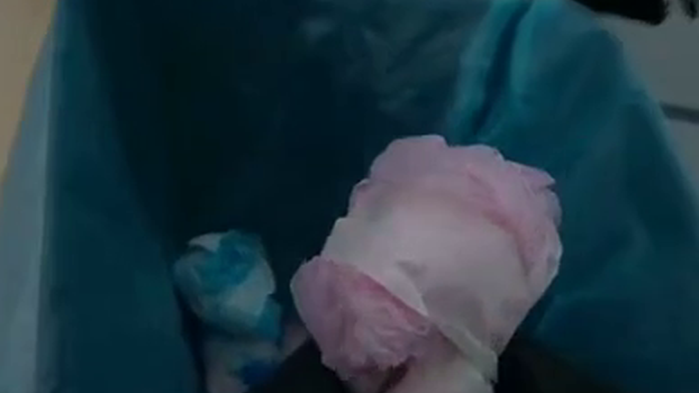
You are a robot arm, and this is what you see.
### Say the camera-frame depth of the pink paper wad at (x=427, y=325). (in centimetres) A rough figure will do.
Somewhere near 9 centimetres.

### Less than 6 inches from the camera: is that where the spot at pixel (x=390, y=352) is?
yes

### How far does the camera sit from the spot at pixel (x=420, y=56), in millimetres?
Looks like 220 millimetres.

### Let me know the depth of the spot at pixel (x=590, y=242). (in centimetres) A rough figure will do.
21 centimetres from the camera.

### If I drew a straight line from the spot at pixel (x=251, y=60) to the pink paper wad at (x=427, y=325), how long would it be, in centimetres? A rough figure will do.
I get 14 centimetres.

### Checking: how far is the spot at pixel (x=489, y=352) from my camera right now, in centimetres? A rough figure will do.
Somewhere near 9 centimetres.

